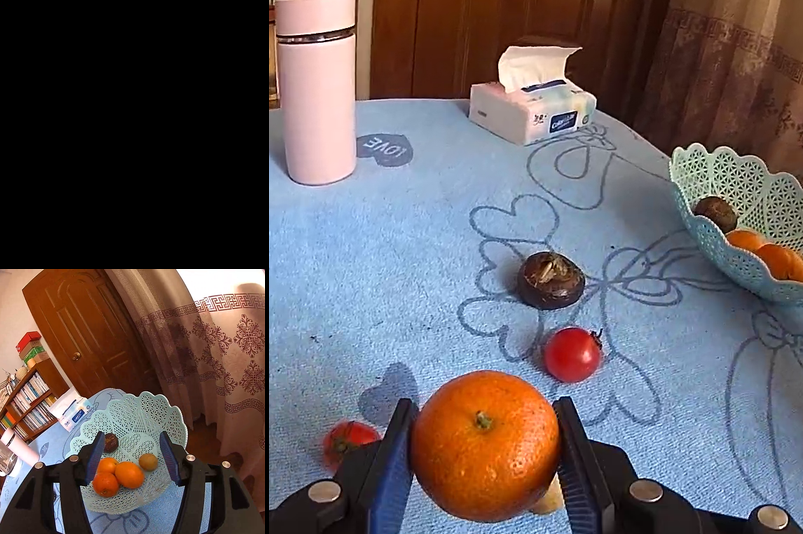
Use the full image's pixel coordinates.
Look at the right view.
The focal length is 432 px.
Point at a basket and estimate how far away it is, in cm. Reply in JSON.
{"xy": [797, 219], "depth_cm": 36.2}
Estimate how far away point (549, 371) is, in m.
0.229
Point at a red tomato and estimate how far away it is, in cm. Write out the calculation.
Pixel: (571, 355)
Edges: (541, 355), (603, 355)
Size in the image = 603 - 541 = 62 px
True size: about 3.2 cm
Depth = focal length * true size / size in the image = 432 * 3.2 / 62 = 22.3 cm
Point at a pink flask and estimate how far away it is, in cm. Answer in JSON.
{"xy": [315, 86], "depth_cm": 28.5}
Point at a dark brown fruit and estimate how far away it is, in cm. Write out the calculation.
Pixel: (550, 278)
Edges: (517, 273), (583, 289)
Size in the image = sqrt((583 - 517)^2 + (289 - 273)^2) = 68 px
True size: about 4.2 cm
Depth = focal length * true size / size in the image = 432 * 4.2 / 68 = 26.7 cm
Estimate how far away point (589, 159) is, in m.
0.431
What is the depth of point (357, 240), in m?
0.288
